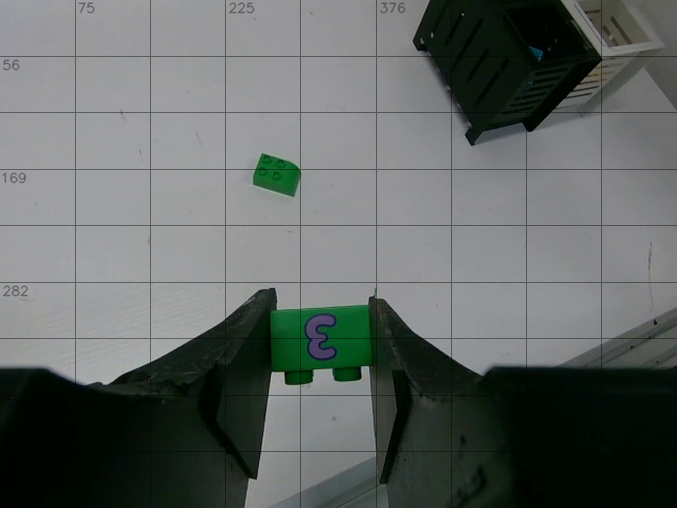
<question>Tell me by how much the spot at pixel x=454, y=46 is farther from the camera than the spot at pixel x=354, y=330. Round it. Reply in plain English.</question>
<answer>Compared with the spot at pixel x=354, y=330, the spot at pixel x=454, y=46 is farther from the lens by 39 centimeters.</answer>
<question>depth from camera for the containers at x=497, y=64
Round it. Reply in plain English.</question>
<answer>The range from the camera to the containers at x=497, y=64 is 46 centimeters.</answer>
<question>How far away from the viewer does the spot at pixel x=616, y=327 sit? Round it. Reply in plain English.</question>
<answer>The estimated depth of the spot at pixel x=616, y=327 from the camera is 49 centimeters.</answer>
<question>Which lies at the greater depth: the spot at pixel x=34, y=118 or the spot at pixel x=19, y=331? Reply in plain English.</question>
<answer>Comparing how far the spot at pixel x=34, y=118 and the spot at pixel x=19, y=331 are from the camera, the farther is the spot at pixel x=34, y=118.</answer>
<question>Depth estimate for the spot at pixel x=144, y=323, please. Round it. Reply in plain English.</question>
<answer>Relative to the camera, the spot at pixel x=144, y=323 sits at a depth of 39 centimeters.</answer>
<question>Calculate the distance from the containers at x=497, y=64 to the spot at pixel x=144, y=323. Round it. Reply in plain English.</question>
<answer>Measured in 3D, the distance from the containers at x=497, y=64 to the spot at pixel x=144, y=323 is 46 centimeters.</answer>
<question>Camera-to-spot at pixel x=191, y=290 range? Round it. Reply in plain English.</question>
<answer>The camera is separated from the spot at pixel x=191, y=290 by 41 centimeters.</answer>
